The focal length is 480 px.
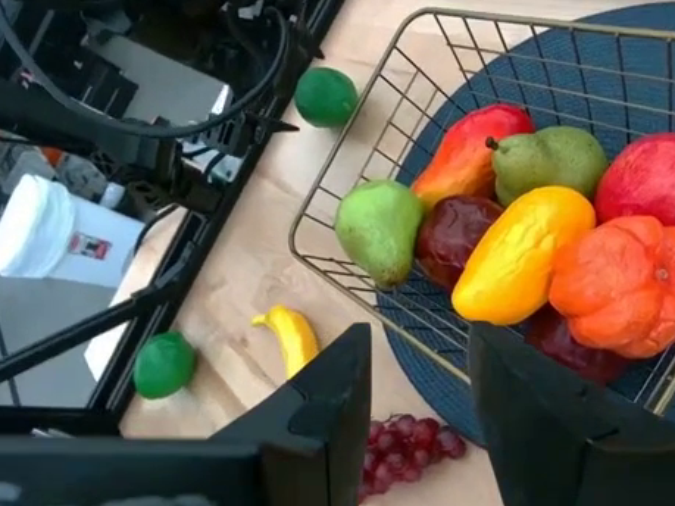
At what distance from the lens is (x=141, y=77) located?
3.364 meters

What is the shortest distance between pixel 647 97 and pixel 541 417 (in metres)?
0.383

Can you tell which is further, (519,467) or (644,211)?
(644,211)

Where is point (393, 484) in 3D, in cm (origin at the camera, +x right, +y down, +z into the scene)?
(4.9, 20.0, 40.3)

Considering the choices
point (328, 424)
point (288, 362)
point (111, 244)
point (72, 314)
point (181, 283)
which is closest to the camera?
point (328, 424)

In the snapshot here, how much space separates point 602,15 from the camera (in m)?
0.397

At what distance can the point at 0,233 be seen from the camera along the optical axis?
213.8 cm

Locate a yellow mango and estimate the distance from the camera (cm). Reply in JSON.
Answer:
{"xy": [518, 256], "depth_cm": 27.7}

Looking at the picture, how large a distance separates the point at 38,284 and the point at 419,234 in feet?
12.053

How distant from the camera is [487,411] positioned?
3.53 inches

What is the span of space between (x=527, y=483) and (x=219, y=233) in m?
0.641

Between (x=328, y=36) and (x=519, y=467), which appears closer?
(x=519, y=467)

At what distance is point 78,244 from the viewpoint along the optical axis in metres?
2.251

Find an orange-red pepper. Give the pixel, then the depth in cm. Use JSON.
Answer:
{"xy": [631, 286], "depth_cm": 22.5}

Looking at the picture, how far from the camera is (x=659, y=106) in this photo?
0.343m

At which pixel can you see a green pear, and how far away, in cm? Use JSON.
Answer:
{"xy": [381, 225], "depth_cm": 36.1}

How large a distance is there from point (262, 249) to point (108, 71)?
3449 mm

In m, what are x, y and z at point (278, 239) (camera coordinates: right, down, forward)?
(-0.071, -0.017, 0.596)

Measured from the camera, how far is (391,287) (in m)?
0.362

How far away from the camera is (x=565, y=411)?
0.204 feet
